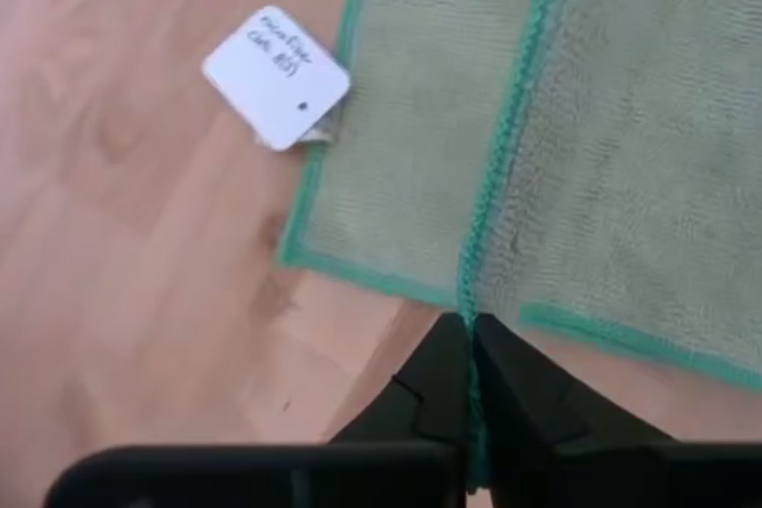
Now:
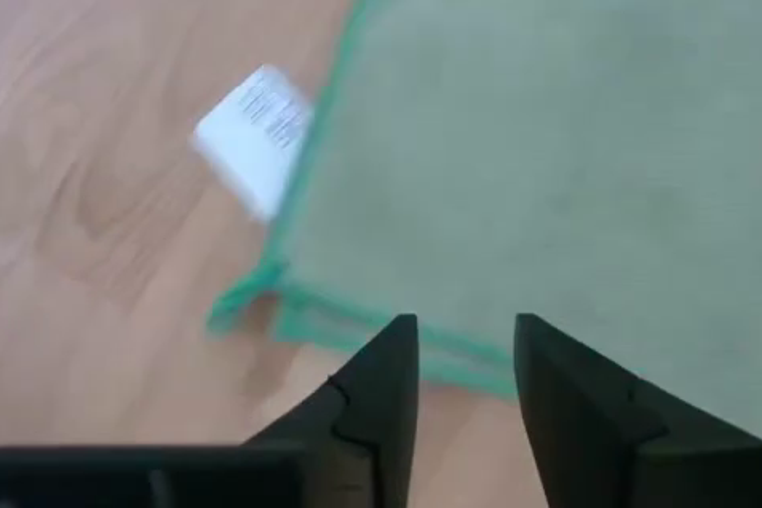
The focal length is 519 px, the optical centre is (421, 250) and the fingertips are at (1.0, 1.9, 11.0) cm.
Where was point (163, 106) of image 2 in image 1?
[172, 41]
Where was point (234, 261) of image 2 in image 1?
[242, 184]
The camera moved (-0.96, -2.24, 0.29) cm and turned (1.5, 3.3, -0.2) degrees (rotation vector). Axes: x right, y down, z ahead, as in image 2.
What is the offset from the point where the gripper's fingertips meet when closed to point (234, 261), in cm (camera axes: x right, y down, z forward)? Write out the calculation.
Same point in image 1: (242, 184)
Lens distortion: small
Without the rotation = (242, 184) rotated by (-1.5, -3.3, 0.2) degrees = (209, 196)
Disparity in y = 196 − 261 = -65 px
Pixels from centre = 196 − 250 = -54 px
Depth = (focal length × move down − pixels from centre × move ahead) / disparity = (519 × (-2.24) − (-54) × 0.29) / (-65) = (-1162.56 − (-15.66)) / (-65) = -1146.9 / (-65) = 17.6 cm
Right of the camera = (x − centre x) × depth / focal length = (234 − 421) × 17.6 / 519 = -6.3 cm
Down from the camera = (y − centre y) × depth / focal length = (261 − 250) × 17.6 / 519 = 0.4 cm
From the fingertips = (right, down, depth) − fingertips = (-6.3, 0.4, 17.6) − (1.0, 1.9, 11.0) = (-7.3, -1.5, 6.6) cm
Between the fingers? no
